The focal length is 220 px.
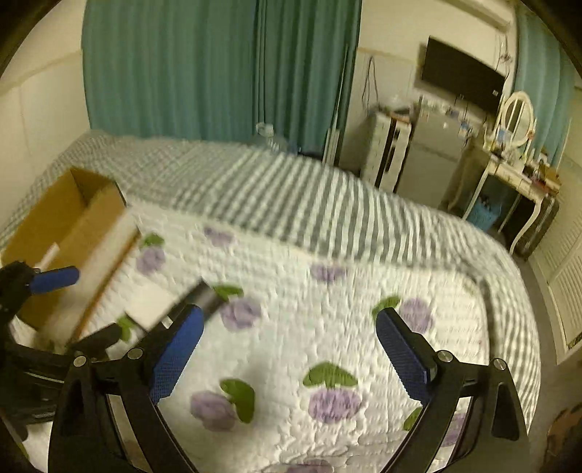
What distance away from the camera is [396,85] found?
52.24 inches

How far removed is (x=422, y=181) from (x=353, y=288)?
1.60m

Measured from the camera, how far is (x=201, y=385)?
0.18 m

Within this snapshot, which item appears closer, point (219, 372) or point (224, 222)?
point (219, 372)

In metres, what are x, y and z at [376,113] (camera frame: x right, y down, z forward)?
(0.608, -0.915, 1.302)

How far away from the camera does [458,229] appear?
0.33 m

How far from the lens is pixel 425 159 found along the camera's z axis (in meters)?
1.32

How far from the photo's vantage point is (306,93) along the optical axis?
1.71 meters

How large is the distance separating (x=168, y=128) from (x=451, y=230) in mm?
1499

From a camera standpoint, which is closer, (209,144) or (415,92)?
(209,144)

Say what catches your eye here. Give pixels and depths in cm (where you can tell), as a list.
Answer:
- mirror [515, 120]
- quilt [327, 328]: 22.1 cm
- wall TV [460, 76]
- white box [153, 304]: 21.5 cm
- cardboard box [66, 226]
- grey striped sheet [273, 189]: 33.6 cm

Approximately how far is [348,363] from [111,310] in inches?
11.40

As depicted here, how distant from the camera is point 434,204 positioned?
1519 mm

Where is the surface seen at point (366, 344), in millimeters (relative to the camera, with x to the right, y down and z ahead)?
(78, 101, 201)

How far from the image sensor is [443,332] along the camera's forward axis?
0.612 ft

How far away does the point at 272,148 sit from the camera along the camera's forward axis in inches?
56.70

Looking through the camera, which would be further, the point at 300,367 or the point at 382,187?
the point at 382,187

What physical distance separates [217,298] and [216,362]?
7.1 cm
